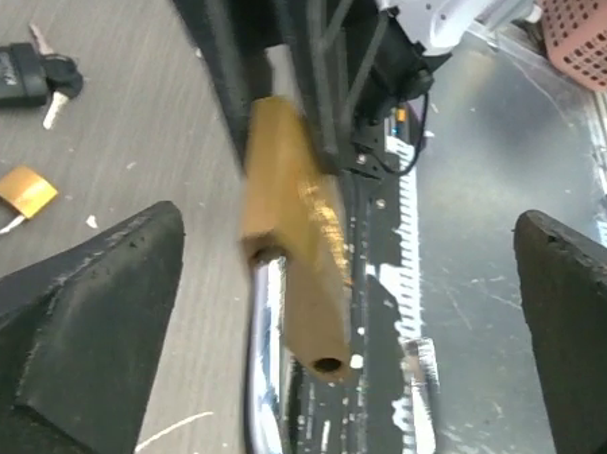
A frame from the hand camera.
The lateral shift required before the jaws line up with the padlock at (23, 189) is 25.1cm left.
Along where the gripper points, the separation between its tips and the padlock at (23, 189) is 18.0cm.
